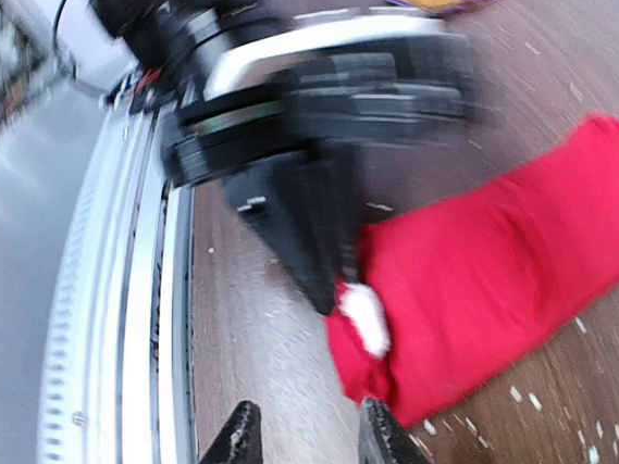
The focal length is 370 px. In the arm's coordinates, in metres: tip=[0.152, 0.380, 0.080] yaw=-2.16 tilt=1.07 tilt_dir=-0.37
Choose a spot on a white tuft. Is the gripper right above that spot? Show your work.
White tuft: at (360, 303)
Where the gripper would land: (366, 427)
Gap right in the image ≈ 0.007 m
Gap up in the image ≈ 0.051 m
Image right, in the arm's axes = (cos(yaw), sin(yaw)) = (cos(-2.16), sin(-2.16)) = (-0.556, -0.831)
Image up, in the arm's axes = (-sin(yaw), cos(yaw)) = (0.831, -0.556)
Move = gap right * image right + gap up * image up = 0.007 * (-0.556, -0.831) + 0.051 * (0.831, -0.556) = (0.038, -0.034) m
New position = tip + move = (0.152, 0.380) + (0.038, -0.034) = (0.190, 0.346) m
Distance to move = sqrt(0.038^2 + (-0.034)^2) = 0.051 m
Lined up (within 0.02 m)? 0.051 >= 0.02, so no
